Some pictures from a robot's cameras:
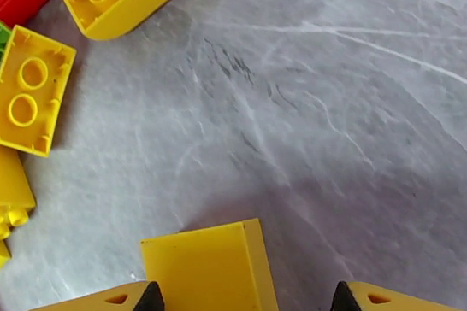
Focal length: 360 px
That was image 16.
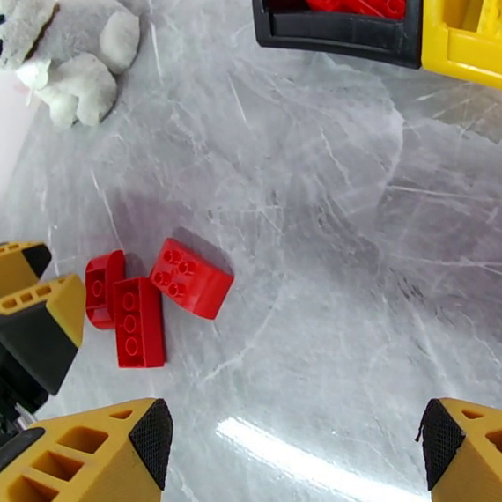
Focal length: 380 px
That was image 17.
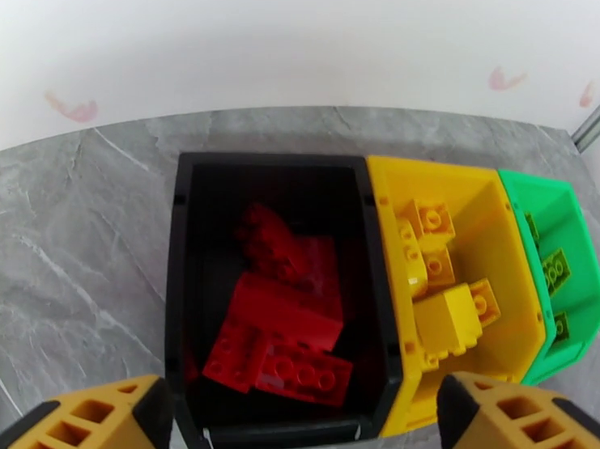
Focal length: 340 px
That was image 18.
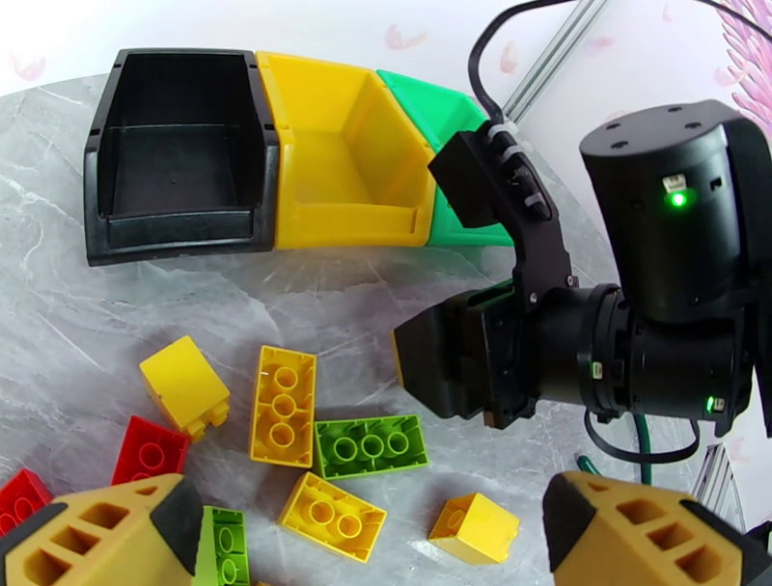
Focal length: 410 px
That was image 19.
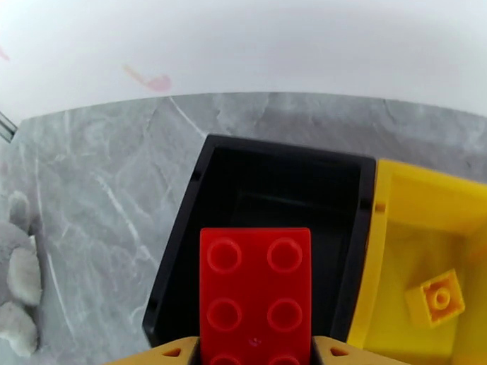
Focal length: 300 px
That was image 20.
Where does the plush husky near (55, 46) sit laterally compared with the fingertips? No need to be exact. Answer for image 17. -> left by 24 cm
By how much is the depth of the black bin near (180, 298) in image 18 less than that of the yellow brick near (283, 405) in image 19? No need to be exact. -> 5 cm
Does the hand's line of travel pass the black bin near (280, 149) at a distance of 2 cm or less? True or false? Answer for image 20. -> false
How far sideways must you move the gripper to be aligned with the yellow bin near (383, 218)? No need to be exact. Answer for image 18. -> right by 4 cm
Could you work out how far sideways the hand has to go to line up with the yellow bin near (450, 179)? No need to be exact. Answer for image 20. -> right by 13 cm
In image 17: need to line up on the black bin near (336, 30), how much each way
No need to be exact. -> right by 3 cm and up by 11 cm
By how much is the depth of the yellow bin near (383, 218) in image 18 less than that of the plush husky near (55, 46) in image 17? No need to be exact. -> 7 cm
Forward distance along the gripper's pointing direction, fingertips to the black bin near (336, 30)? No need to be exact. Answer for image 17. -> around 18 cm
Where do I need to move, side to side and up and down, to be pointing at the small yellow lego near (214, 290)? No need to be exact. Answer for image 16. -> left by 1 cm and up by 0 cm
